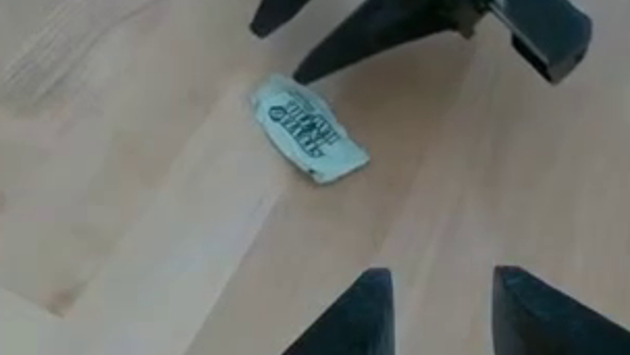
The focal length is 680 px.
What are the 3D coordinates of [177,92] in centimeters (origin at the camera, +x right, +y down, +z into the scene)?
(-6.0, -3.8, 30.6)

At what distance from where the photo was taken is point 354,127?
300 mm

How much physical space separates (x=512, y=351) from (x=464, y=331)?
0.171 meters

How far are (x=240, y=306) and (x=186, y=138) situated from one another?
3.11 inches

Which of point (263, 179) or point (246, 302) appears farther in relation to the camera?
point (263, 179)

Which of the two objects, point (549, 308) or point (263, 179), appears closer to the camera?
point (549, 308)

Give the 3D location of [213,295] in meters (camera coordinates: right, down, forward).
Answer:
(-0.038, 0.045, 0.261)

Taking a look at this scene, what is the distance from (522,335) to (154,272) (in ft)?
0.654

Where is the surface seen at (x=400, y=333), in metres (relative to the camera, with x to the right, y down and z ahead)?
(0.033, 0.059, 0.256)

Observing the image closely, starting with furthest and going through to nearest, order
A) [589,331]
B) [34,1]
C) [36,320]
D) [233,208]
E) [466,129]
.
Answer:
[34,1] > [466,129] > [233,208] > [36,320] > [589,331]

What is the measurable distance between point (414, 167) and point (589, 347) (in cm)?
21.9

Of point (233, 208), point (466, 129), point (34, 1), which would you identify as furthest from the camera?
point (34, 1)

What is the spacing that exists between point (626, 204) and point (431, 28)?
116 millimetres

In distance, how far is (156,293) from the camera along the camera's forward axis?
0.858 feet

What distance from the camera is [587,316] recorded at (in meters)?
0.083

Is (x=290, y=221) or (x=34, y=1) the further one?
(x=34, y=1)

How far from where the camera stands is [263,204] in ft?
0.921

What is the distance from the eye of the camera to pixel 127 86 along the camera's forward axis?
1.006 feet

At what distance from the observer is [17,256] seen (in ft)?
0.876

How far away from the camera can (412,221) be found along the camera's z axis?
27.9cm

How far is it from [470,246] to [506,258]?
1.5 cm

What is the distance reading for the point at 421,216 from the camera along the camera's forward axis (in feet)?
0.918

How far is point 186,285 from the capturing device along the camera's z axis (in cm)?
26.3
